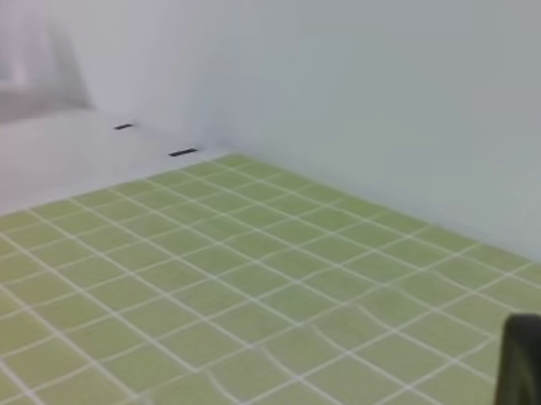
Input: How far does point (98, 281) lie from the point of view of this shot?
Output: 579 millimeters.
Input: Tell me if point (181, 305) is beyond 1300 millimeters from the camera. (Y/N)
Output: N.
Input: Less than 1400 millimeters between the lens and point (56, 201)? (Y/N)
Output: Y.
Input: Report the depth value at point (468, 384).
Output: 441 millimeters.
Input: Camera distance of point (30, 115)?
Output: 1090 millimeters.
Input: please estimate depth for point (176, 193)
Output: 746 millimeters.
